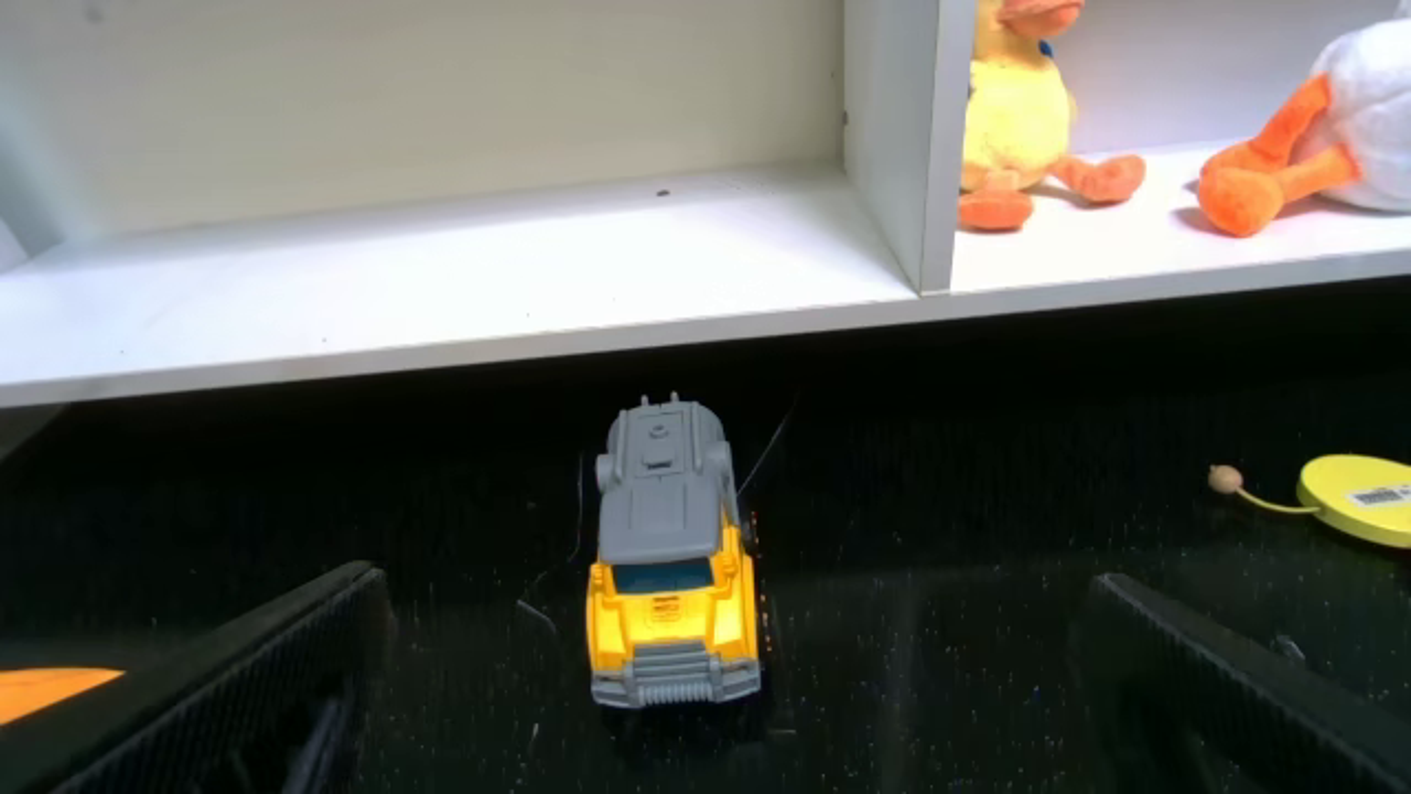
If objects are stored in an array ordered by image column, with index 0 at the left, which gets the last index: the yellow toy truck at <673, 629> or the duck plush at <1330, 151>?
Answer: the duck plush
If the duck plush at <1330, 151> were moved halfway toward the yellow toy truck at <673, 629>, would it then be right of the yellow toy truck at <673, 629> in the camera's view?
Answer: yes
